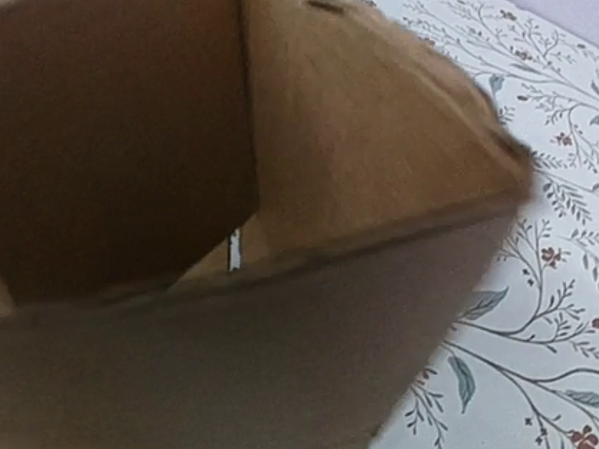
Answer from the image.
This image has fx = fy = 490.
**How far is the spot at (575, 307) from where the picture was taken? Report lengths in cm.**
24.2 cm

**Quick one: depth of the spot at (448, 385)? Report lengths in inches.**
8.4 in

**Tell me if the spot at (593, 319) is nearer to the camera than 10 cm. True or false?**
false

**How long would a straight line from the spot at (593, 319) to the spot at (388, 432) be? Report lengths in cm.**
13.8 cm

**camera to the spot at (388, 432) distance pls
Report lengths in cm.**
19.9 cm

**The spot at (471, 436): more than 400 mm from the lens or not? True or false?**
false

